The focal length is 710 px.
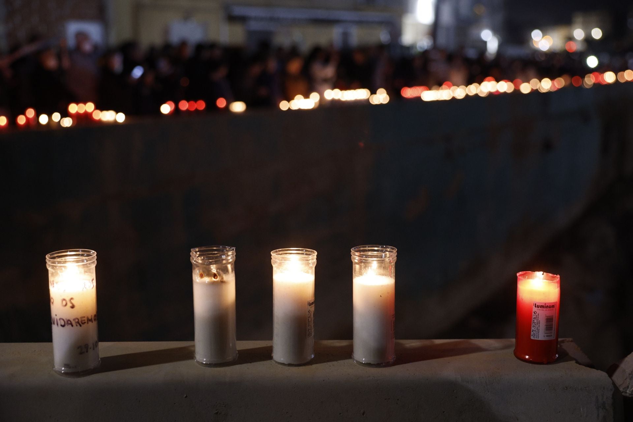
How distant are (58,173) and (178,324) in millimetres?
2016

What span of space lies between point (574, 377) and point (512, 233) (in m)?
11.5

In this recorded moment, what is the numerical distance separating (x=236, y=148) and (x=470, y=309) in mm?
6897

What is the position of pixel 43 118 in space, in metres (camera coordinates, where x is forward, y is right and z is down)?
(7.20, -2.76, -0.93)

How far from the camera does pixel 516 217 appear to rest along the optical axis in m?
14.0

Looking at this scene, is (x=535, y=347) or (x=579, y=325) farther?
(x=579, y=325)

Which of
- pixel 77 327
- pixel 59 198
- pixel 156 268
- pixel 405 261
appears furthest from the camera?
pixel 405 261

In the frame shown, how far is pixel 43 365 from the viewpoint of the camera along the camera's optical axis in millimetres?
2688

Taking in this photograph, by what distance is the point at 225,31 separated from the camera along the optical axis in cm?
2125

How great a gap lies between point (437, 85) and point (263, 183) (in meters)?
8.10

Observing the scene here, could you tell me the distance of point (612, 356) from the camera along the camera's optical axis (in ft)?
38.9

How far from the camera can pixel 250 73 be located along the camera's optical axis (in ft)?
32.7

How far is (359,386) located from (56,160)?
3.51 m

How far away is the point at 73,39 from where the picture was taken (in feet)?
54.3

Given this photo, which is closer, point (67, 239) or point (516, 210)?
point (67, 239)

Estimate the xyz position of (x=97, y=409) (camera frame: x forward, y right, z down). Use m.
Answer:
(2.55, -0.78, 0.71)

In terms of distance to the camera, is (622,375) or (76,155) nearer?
(622,375)

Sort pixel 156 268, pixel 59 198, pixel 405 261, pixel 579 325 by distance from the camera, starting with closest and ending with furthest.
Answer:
pixel 59 198 → pixel 156 268 → pixel 405 261 → pixel 579 325

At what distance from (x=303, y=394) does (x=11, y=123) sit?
18.7ft

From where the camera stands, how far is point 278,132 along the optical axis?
301 inches

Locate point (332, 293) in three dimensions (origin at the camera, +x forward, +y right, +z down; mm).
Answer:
(8977, 197, 1040)

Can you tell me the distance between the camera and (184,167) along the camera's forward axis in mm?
6457

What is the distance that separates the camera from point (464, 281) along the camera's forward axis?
39.2 feet
